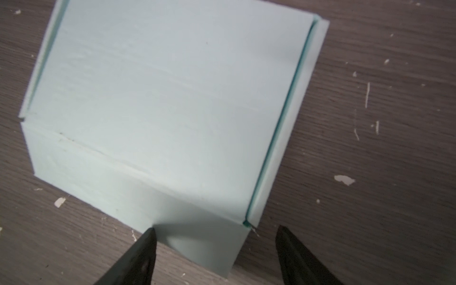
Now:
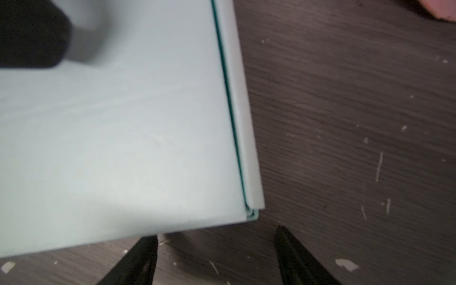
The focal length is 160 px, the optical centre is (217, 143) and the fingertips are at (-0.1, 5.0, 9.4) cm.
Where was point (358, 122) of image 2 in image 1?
[346, 59]
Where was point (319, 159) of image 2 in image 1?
[315, 93]
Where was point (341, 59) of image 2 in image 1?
[330, 10]
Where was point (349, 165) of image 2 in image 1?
[341, 95]
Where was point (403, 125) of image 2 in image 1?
[386, 58]
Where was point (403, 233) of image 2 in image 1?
[392, 149]
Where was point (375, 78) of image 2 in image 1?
[359, 23]
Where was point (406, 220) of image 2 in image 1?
[393, 138]
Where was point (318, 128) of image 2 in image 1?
[313, 68]
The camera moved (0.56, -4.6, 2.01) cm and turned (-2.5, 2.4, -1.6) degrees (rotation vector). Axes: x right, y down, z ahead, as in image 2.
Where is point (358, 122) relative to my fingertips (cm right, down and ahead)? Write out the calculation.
Match in image 1: (346, 59)
Lens distortion: small, but non-square pixels can throw off triangulation
Estimated depth ≈ 9.4 cm
Right of the camera = (x − centre x) × depth / focal length = (358 − 217) × 9.4 / 160 = 8.3 cm
Down from the camera = (y − centre y) × depth / focal length = (122 − 143) × 9.4 / 160 = -1.2 cm
Offset = (right, down, depth) − fingertips = (8.3, -1.2, 9.4) − (-0.1, 5.0, 9.4) = (8.4, -6.2, 0.0) cm
Is that point where the fingertips would close? no
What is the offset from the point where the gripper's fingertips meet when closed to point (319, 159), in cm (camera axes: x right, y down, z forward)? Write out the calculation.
Match in image 1: (315, 93)
Lens distortion: small
Without the rotation = (315, 93) rotated by (2.5, -2.4, 1.6) degrees = (309, 89)
Parallax in y = 89 − 159 = -70 px
Pixels from centre = 89 − 143 = -54 px
Depth = (focal length × move down − pixels from centre × move ahead) / parallax = (160 × (-4.6) − (-54) × 2.01) / (-70) = (-736 − (-108.54)) / (-70) = -627.46 / (-70) = 9.0 cm
Right of the camera = (x − centre x) × depth / focal length = (319 − 217) × 9.0 / 160 = 5.7 cm
Down from the camera = (y − centre y) × depth / focal length = (159 − 143) × 9.0 / 160 = 0.9 cm
Offset = (right, down, depth) − fingertips = (5.7, 0.9, 9.0) − (-0.1, 5.0, 9.4) = (5.8, -4.1, -0.4) cm
Is that point where the fingertips would close? no
